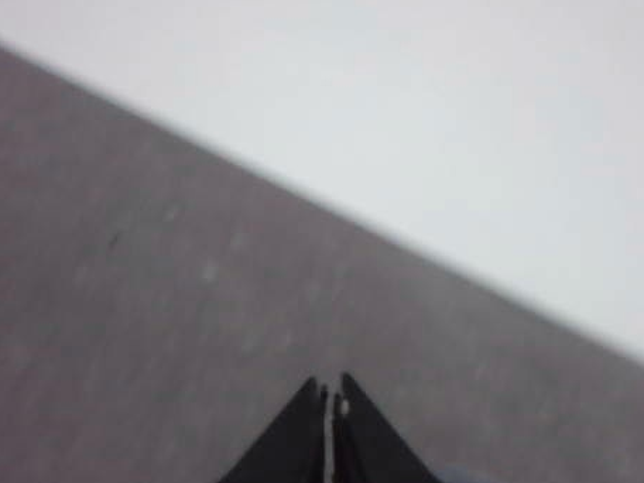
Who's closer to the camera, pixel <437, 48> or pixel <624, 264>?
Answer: Pixel <437, 48> is the nearer one.
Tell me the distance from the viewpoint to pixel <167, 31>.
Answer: The depth is 0.681 meters.
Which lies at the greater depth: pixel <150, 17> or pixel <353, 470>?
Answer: The farther one is pixel <150, 17>.
